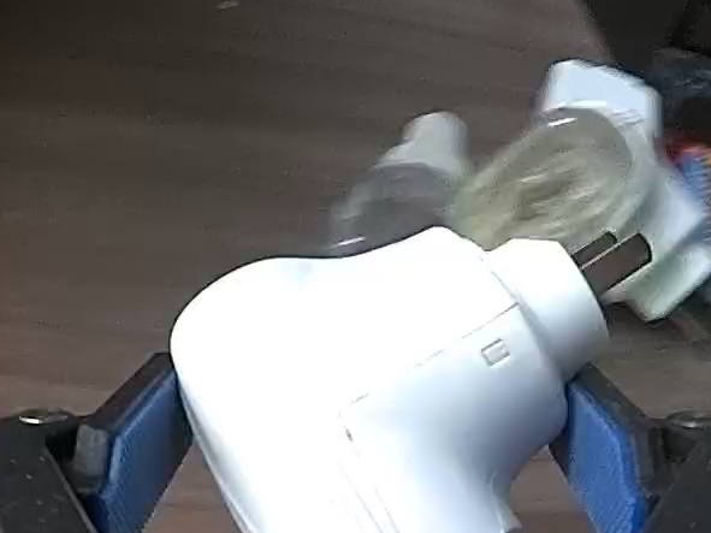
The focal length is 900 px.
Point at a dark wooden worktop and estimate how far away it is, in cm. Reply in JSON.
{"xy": [88, 69], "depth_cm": 31.2}
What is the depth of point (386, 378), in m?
0.122
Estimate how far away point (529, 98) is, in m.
0.363
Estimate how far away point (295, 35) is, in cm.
35.7
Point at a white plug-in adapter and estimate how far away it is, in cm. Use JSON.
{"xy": [375, 408], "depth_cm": 11.9}
